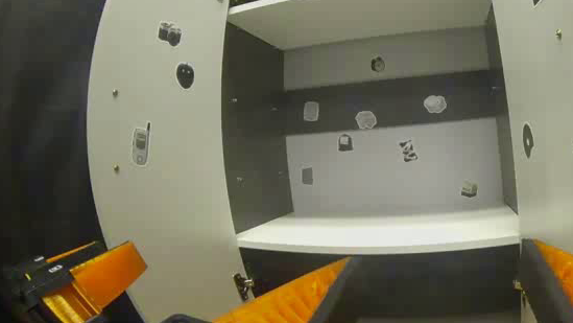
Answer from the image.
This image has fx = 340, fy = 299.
### What's the camera depth reading for the point at 246,257 (meters)?
0.633 m

### Distance between the point at 449,296 and the point at 567,207 please
(in meters)
0.572 m

### Quick one: how much further out is the point at 309,17 than the point at 565,81 (meters)?
0.415 m

